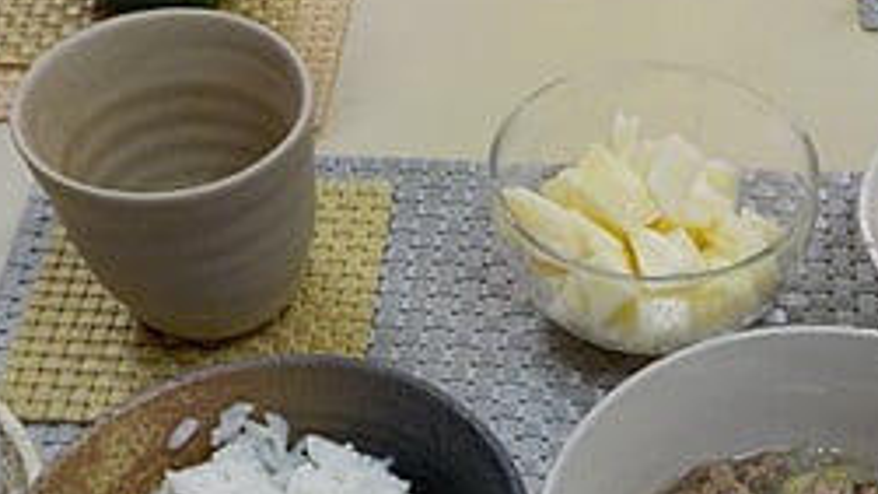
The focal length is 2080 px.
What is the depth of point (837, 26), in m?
0.71
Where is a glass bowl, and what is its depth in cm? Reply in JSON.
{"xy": [652, 204], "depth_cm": 56.4}
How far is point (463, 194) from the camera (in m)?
0.62
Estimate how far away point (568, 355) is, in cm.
57.3
